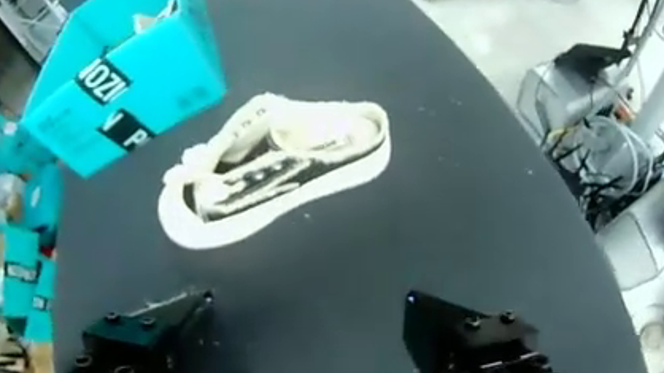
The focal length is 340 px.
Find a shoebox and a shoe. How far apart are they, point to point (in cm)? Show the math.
Shoebox: at (116, 86), depth ≈ 37.7 cm
Shoe: at (286, 153), depth ≈ 28.0 cm
Offset across the image ≈ 25.4 cm
Depth offset = 37.7 - 28.0 = 9.7 cm
Total distance = √(offset across the image² + depth offset²) = √(25.4² + 9.7²) = 27.2 cm
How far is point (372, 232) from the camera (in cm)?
32.4
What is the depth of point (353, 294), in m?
0.298
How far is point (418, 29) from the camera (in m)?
0.460
